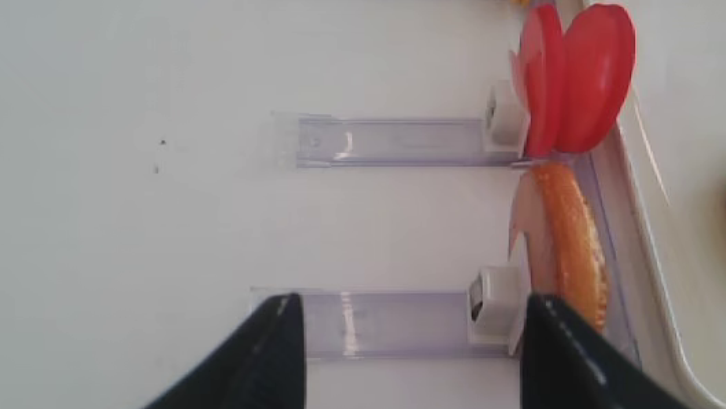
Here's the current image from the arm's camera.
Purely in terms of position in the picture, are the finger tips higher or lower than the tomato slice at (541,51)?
lower
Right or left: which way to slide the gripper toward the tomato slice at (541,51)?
right
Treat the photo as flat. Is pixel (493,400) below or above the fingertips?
below
